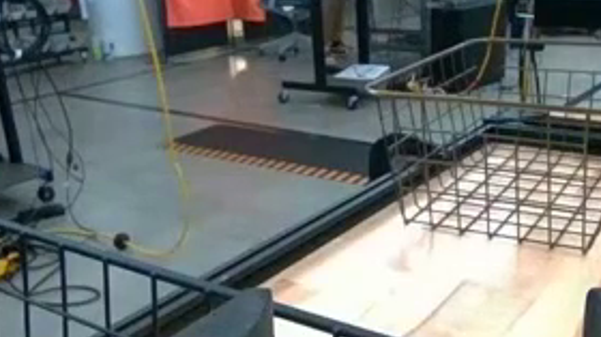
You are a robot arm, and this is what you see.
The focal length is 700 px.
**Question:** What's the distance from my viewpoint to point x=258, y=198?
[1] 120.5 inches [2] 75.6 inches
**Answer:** 1

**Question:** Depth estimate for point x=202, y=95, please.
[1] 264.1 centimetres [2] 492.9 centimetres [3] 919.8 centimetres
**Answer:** 2

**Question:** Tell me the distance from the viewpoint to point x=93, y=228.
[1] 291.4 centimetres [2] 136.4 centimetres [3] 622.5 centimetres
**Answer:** 1

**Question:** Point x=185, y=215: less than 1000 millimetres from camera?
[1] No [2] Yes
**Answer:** 1

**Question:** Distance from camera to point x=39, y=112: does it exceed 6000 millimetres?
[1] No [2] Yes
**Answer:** 1

